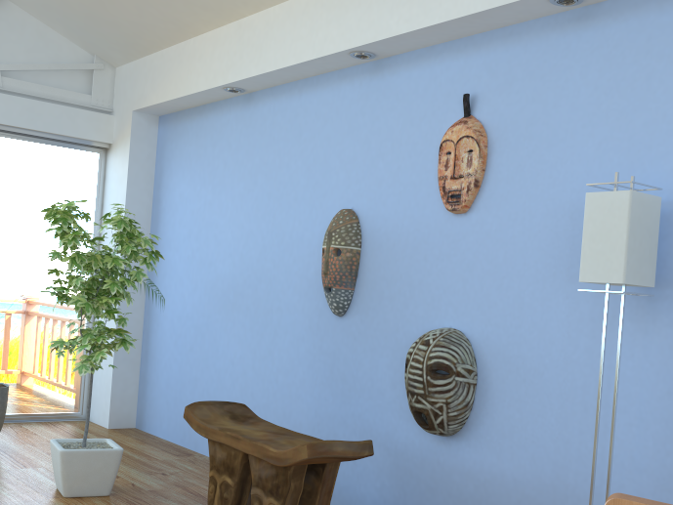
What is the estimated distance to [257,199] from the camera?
5.04 m

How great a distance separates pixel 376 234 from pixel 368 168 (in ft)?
1.11

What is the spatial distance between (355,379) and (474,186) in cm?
116

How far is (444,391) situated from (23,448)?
282 cm

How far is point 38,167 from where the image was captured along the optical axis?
240 inches

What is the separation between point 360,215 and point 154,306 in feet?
7.44

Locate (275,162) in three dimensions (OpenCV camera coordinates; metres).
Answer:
(-0.34, -0.50, 4.92)

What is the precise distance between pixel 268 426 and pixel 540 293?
135 centimetres

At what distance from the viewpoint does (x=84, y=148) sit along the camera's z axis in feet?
20.6

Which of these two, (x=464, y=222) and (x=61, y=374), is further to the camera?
(x=61, y=374)

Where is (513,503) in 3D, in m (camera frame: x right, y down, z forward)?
(0.69, 0.98, 3.33)

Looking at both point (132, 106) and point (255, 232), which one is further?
point (132, 106)

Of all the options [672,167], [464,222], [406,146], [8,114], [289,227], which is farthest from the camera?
[8,114]

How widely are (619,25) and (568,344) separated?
1.17 m

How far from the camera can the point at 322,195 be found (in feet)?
14.9

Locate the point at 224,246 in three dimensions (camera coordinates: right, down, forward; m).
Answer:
(-0.68, -0.03, 5.30)

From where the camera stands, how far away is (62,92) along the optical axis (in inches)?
241

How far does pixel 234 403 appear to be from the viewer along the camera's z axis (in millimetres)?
4078

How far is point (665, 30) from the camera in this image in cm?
302

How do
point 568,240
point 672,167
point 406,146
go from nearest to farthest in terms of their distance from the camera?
1. point 672,167
2. point 568,240
3. point 406,146

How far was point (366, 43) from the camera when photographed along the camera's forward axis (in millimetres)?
4023

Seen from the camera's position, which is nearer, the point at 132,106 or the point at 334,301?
the point at 334,301

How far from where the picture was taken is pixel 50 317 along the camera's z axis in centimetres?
614
